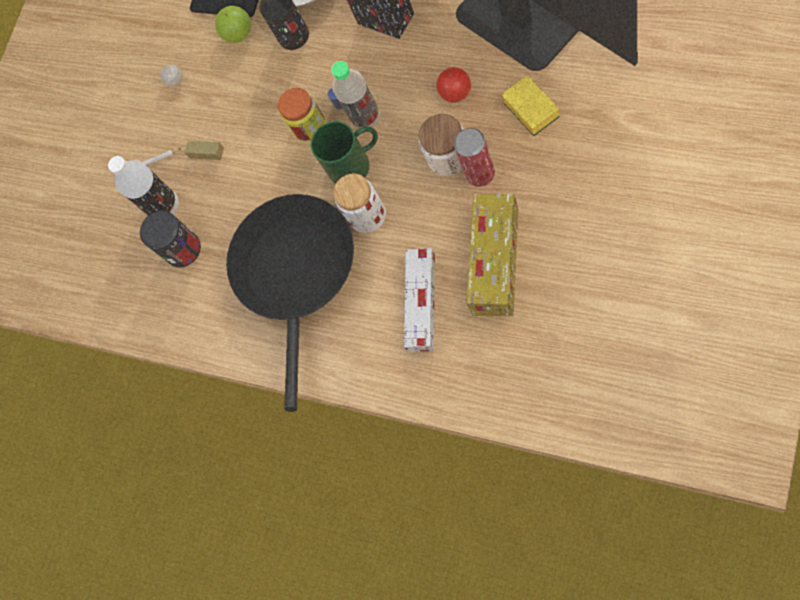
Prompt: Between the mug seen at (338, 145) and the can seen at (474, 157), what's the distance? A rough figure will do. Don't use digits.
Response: One foot.

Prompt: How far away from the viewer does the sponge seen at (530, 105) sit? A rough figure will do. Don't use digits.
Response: Six feet.

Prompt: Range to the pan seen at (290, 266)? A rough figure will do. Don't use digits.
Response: Six feet.

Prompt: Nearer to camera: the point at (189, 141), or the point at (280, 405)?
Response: The point at (189, 141).

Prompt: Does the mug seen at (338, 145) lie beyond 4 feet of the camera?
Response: Yes.

